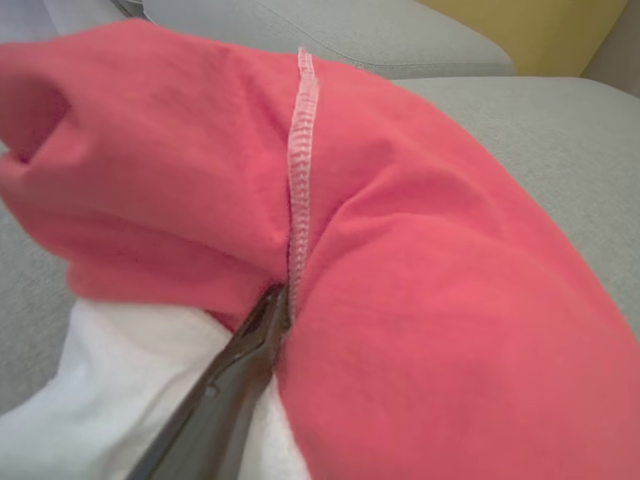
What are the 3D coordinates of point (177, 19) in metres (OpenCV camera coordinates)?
(-0.450, -0.698, 1.079)

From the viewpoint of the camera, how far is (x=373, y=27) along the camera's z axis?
0.623 metres

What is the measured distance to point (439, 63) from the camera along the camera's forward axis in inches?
22.62

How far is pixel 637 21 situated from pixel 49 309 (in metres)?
1.269

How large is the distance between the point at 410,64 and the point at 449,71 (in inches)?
3.89

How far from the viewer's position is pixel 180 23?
1.032 m

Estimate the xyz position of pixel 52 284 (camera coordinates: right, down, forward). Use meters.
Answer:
(-0.137, 0.023, 0.180)

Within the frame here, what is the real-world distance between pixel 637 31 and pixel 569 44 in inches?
8.33

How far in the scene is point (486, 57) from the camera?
65.1 cm

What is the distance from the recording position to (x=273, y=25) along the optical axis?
0.660 metres

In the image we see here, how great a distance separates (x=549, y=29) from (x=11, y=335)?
107.2cm

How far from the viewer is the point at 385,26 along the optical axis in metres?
0.641

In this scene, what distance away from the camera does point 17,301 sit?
17.4 centimetres

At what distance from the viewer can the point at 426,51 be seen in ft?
1.874

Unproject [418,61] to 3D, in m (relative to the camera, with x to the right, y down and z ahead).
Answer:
(0.168, -0.305, 0.552)

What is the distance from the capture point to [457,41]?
63.3cm
